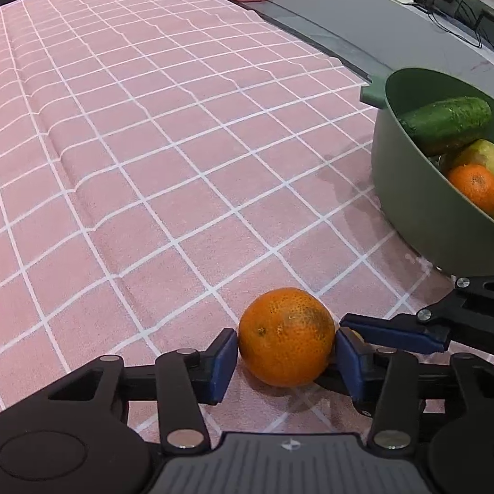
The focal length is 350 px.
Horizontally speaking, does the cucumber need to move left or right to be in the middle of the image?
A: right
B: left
B
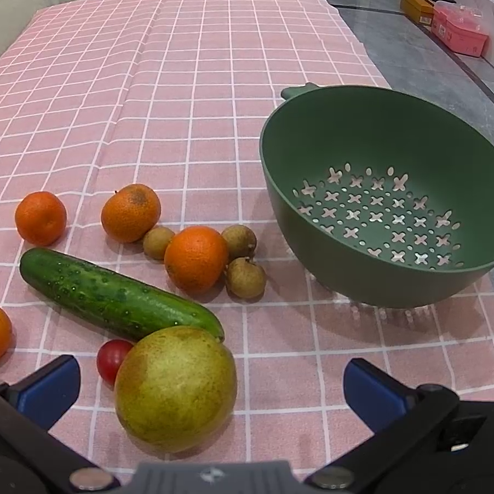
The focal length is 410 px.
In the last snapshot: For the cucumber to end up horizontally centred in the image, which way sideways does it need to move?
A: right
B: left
A
